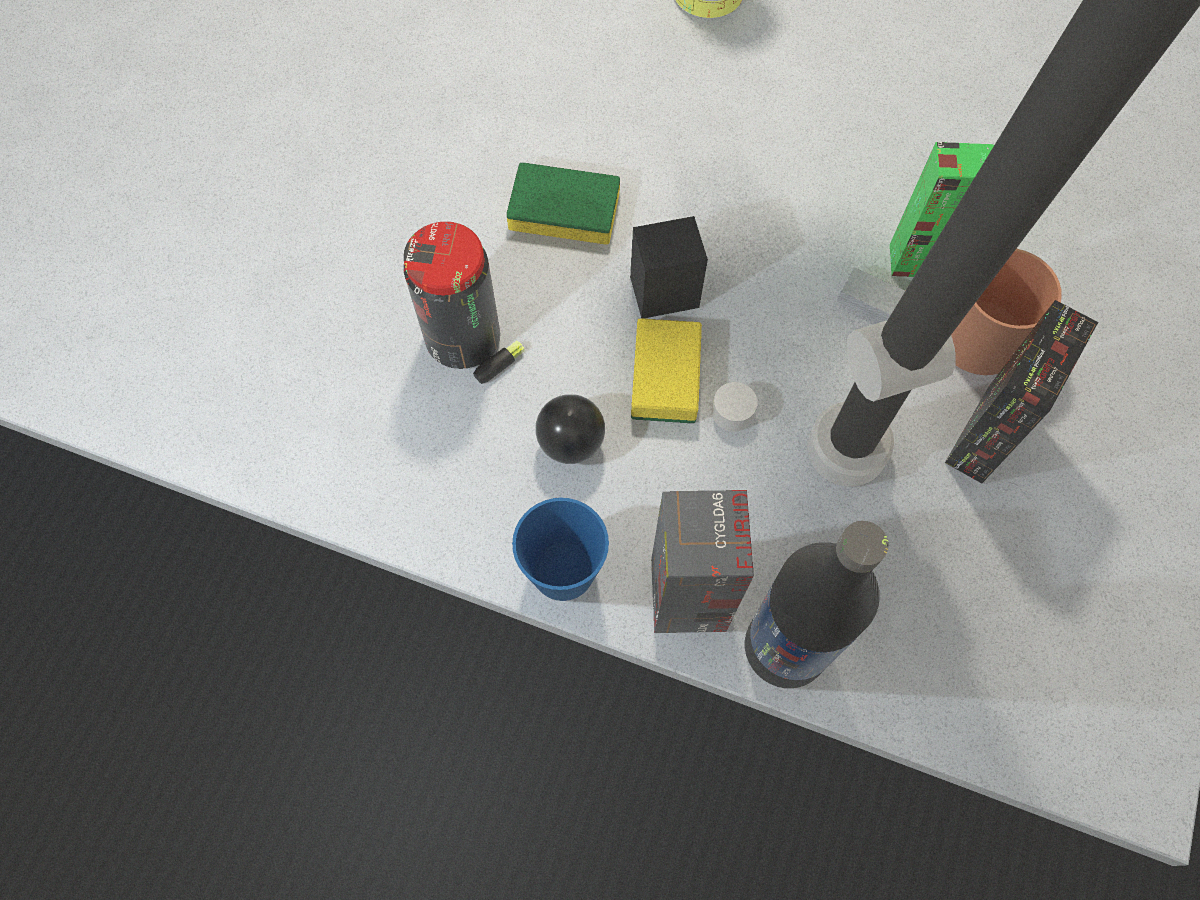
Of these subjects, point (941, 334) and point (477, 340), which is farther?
point (477, 340)

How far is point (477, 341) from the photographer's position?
1.013m

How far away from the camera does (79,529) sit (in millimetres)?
1634

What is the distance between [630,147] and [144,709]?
106.3 centimetres

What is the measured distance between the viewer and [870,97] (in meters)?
1.198

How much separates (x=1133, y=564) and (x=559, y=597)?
21.20 inches

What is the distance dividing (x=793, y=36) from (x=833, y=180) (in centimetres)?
21.0

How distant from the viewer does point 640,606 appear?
962 mm

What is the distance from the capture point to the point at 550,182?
111.5 centimetres

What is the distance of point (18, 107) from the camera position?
46.74 inches

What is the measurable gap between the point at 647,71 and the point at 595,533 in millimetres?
589

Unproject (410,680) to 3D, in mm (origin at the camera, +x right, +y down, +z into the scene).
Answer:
(-280, 341, 1544)

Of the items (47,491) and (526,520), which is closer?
(526,520)

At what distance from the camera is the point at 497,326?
3.410ft

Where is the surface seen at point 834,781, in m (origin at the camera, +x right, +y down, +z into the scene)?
(0.334, 0.473, 1.490)

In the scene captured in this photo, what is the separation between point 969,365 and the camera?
3.439ft

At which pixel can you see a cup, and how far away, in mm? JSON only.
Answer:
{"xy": [560, 547], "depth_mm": 979}

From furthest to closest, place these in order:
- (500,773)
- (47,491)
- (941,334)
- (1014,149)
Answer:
1. (47,491)
2. (500,773)
3. (941,334)
4. (1014,149)

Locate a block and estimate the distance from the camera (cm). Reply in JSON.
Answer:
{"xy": [870, 295], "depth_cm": 107.1}
